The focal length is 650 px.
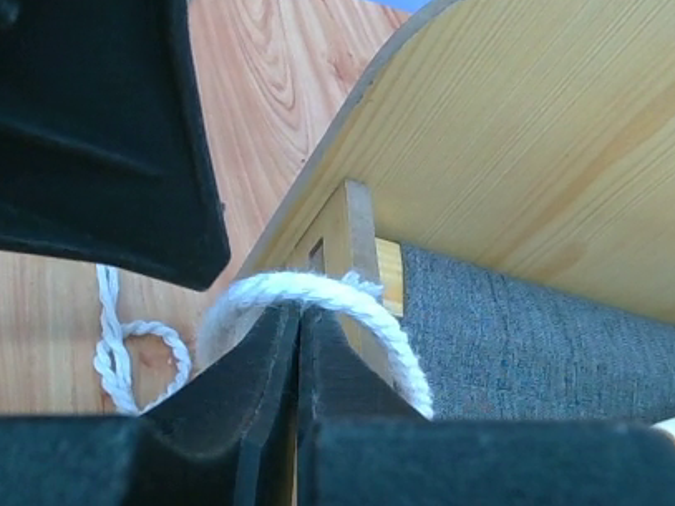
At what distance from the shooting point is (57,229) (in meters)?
0.130

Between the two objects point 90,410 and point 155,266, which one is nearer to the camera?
point 155,266

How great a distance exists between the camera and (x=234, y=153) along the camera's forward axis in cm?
34.7

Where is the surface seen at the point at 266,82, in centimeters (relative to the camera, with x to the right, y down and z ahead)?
(-4.5, -10.7, 39.8)

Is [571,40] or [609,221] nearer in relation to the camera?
[571,40]

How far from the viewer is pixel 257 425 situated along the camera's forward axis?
0.245ft

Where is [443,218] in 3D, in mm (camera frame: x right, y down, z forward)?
(39, -13, 236)

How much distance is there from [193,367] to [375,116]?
0.428 feet

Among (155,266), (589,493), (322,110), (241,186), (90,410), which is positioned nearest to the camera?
(589,493)

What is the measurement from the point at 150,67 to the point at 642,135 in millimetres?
163

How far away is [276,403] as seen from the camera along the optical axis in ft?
0.277

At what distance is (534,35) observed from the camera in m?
0.178

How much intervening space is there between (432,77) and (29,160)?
11.5 cm

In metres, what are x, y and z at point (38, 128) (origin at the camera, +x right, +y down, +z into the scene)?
(-0.052, -0.022, 0.111)

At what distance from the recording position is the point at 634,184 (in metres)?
0.228

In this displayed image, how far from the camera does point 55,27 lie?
0.345 feet

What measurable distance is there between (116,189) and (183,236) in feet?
0.067

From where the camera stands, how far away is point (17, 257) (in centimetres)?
25.4

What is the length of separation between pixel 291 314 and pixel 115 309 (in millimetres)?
157

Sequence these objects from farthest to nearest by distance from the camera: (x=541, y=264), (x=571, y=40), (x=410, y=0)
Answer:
(x=410, y=0), (x=541, y=264), (x=571, y=40)

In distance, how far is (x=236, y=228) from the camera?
31.7cm

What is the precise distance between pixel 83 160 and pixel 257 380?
6.0 cm

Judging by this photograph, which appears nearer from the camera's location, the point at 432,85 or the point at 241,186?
the point at 432,85
